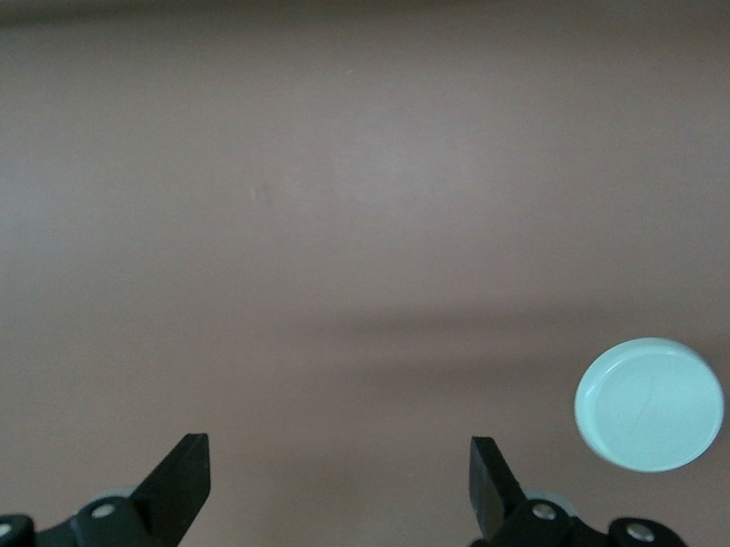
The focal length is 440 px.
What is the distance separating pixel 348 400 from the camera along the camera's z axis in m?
0.624

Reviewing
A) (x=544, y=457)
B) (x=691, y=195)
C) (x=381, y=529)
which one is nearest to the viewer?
(x=691, y=195)

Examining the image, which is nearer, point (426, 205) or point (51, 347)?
point (426, 205)

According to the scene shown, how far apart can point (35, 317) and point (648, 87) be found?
0.894 meters

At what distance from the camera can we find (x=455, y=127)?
556 mm

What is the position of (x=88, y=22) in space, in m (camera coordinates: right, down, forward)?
(-0.373, -0.342, 0.585)

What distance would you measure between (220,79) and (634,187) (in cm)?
54.6

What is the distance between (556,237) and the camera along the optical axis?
1.845 ft

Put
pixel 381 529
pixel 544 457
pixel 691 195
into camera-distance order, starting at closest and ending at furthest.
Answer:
pixel 691 195 < pixel 544 457 < pixel 381 529

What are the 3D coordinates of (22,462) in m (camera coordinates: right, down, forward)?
(-0.551, 0.292, 0.698)

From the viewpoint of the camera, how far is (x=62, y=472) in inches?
27.31

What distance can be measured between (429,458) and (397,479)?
57 mm

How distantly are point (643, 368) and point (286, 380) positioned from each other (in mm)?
469

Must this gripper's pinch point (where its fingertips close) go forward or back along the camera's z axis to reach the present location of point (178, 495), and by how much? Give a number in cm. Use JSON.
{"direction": "back", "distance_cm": 3.7}

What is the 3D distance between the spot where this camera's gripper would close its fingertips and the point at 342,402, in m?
0.476

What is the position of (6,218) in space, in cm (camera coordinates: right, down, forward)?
(-52.8, -8.8, 63.9)

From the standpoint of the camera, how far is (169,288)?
628 millimetres

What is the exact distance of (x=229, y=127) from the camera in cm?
58.6

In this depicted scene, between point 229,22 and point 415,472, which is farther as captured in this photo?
point 415,472

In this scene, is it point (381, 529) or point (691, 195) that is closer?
point (691, 195)

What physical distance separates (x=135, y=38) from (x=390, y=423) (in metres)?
0.626

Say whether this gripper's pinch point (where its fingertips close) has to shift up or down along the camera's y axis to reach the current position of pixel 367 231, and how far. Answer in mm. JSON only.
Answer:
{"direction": "up", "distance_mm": 124}

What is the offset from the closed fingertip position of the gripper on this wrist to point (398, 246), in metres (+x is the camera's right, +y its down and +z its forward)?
(0.050, -0.104, 0.421)

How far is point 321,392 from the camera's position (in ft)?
2.057

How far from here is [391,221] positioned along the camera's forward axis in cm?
58.1

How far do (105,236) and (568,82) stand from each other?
2.137ft

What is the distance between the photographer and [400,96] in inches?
21.94
